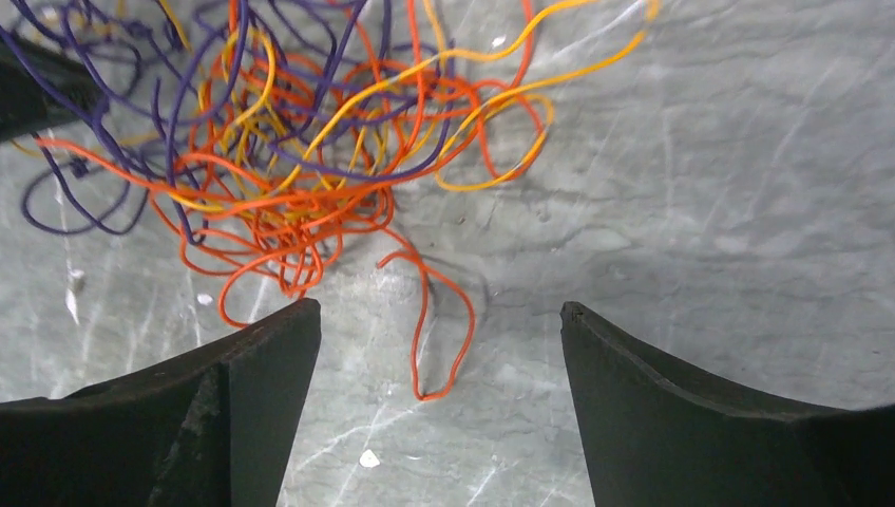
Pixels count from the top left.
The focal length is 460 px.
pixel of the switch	no switch in this image
